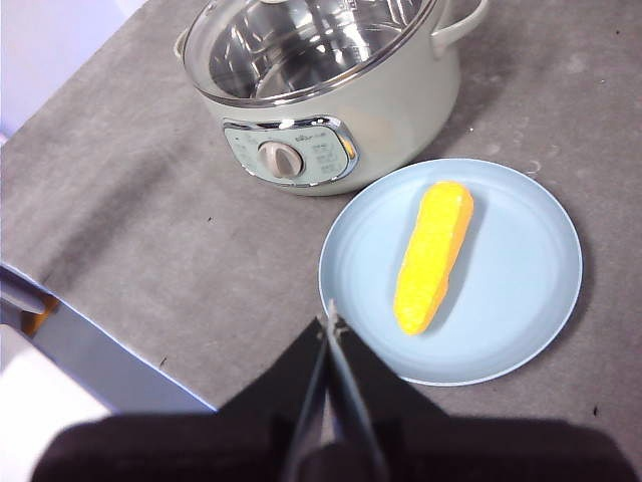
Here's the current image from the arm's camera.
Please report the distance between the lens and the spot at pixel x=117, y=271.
498 millimetres
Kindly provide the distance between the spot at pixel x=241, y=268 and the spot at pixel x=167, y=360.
108 millimetres
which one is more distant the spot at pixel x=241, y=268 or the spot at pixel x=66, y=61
The spot at pixel x=66, y=61
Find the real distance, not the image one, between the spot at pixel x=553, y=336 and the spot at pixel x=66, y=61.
1541 millimetres
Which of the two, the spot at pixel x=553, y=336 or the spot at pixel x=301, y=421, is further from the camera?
The spot at pixel x=553, y=336
